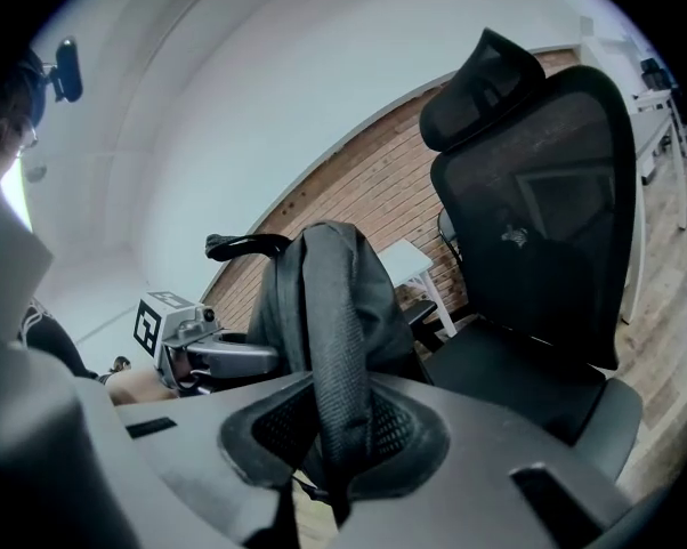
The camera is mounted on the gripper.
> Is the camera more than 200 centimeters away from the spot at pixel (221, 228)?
No.
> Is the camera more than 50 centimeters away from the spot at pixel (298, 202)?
Yes.
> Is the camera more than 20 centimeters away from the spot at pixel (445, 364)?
Yes.
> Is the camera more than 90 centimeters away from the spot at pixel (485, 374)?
No.
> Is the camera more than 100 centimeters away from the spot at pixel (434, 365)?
No.
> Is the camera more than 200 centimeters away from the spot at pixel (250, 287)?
No.
